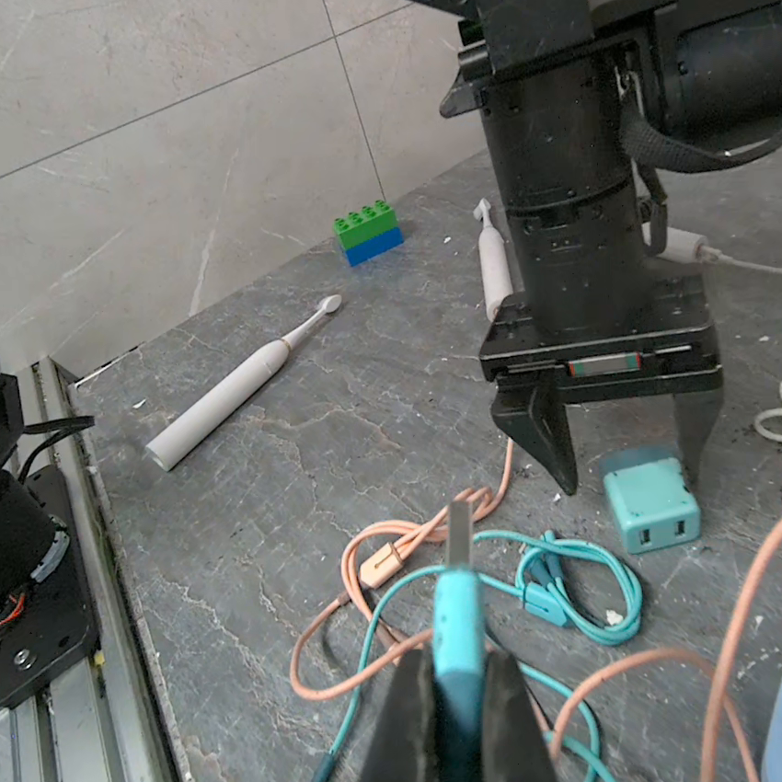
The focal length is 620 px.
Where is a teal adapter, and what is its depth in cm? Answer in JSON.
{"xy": [652, 504], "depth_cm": 31.6}
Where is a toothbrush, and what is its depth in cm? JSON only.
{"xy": [247, 378], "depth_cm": 51.4}
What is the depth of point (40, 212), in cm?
63.0
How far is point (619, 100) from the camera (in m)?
0.24
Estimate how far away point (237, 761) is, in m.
0.29
